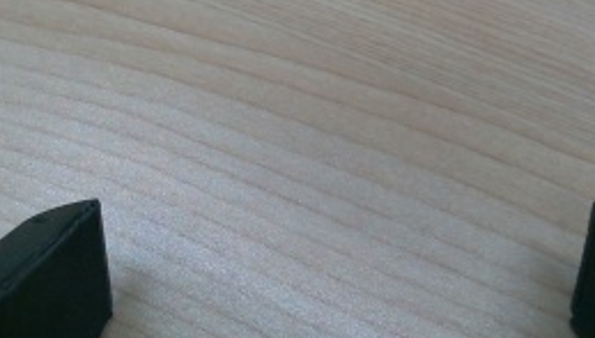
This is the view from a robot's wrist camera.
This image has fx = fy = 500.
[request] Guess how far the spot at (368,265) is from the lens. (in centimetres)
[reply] 10.2 cm.
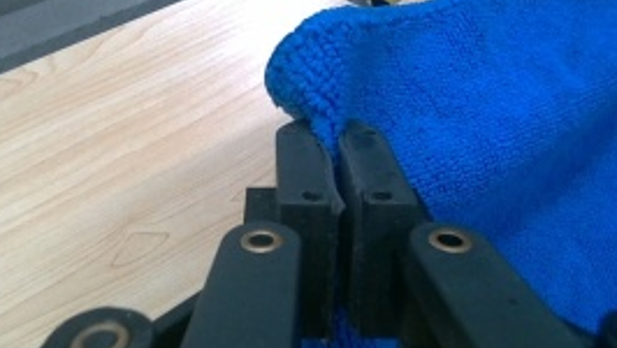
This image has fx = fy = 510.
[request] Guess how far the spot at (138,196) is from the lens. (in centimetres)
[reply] 27.2 cm.
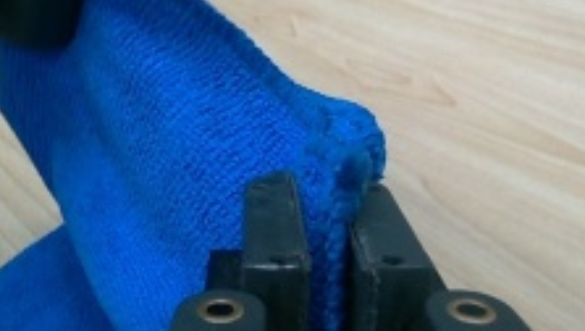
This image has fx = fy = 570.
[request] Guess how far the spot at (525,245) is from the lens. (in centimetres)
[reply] 20.9 cm.
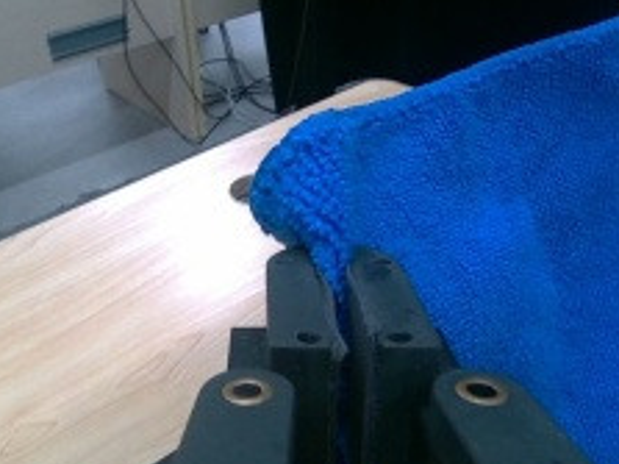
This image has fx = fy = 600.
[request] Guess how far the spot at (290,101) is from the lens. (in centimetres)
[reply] 183.1 cm.
